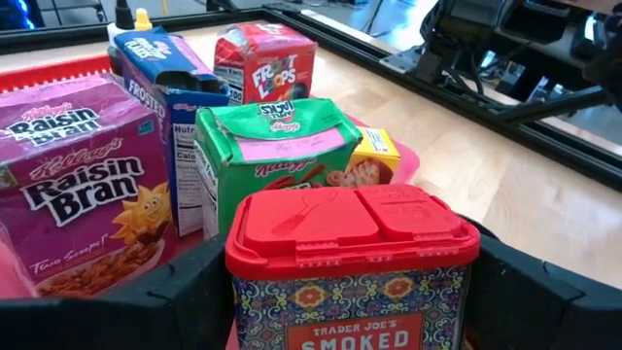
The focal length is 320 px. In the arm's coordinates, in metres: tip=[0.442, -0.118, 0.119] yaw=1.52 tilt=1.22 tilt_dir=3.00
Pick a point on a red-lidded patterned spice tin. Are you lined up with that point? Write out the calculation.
Red-lidded patterned spice tin: at (352, 255)
Where the gripper would land if it went straight down: (342, 232)
Gap right in the picture ≈ -0.008 m (as if seen from straight overhead; perspective puts the point's pixel right of the landing spot)
Gap up in the picture ≈ -0.028 m
Picture right, in the arm's axes = (cos(yaw), sin(yaw)) = (cos(1.52), sin(1.52)) = (0.051, 0.999)
Picture up, in the arm's axes = (-sin(yaw), cos(yaw)) = (-0.999, 0.051)
Move = gap right × picture right + gap up × picture up = -0.008 × (0.051, 0.999) + (-0.028) × (-0.999, 0.051) = (0.028, -0.009) m
New position = tip + move = (0.442, -0.118) + (0.028, -0.009) = (0.470, -0.127) m
Distance to move = √(0.028² + (-0.009)²) = 0.029 m
Lined up (within 0.02 m)? 0.029 ≥ 0.02, so no
